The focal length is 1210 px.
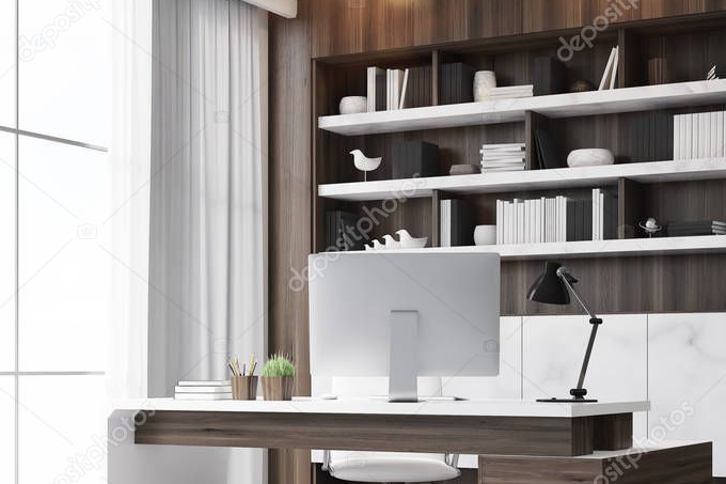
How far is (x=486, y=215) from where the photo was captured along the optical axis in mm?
6810

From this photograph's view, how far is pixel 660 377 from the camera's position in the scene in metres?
5.91

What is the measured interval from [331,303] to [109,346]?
1.70 metres

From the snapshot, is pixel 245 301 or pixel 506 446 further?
pixel 245 301

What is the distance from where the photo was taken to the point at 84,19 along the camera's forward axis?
234 inches

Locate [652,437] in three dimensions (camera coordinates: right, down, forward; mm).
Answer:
(1397, 944, 5908)

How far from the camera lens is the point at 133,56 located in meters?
5.97

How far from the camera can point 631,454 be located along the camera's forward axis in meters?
4.38

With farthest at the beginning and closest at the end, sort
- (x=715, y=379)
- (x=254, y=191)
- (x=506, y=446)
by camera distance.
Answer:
1. (x=254, y=191)
2. (x=715, y=379)
3. (x=506, y=446)

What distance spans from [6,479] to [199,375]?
3.85 feet

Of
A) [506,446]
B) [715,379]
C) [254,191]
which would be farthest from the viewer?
[254,191]

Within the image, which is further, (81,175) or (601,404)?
(81,175)

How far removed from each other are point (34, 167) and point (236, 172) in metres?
1.41

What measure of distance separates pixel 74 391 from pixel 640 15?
3.39 metres

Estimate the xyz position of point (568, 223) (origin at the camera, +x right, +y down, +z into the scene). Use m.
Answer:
(1.06, -0.09, 6.32)

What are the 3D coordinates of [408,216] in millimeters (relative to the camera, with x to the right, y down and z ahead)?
(260, -147, 7015)

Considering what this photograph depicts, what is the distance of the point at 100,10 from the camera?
19.3ft

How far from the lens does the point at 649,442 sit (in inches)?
201

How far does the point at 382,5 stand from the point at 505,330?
1.98 metres

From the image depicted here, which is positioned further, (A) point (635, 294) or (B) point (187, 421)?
(A) point (635, 294)

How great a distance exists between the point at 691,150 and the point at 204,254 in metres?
2.54

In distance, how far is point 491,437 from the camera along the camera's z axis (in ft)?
14.0

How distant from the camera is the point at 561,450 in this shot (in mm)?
4137
